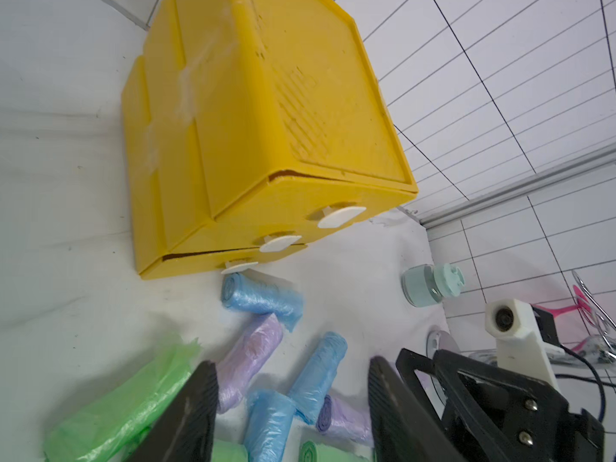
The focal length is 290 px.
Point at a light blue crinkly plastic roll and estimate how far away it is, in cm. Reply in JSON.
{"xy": [270, 407], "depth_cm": 30.4}
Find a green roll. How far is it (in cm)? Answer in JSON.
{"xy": [113, 421], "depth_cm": 21.1}
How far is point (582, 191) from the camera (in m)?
0.656
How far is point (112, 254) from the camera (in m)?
0.280
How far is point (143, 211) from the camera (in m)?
0.263
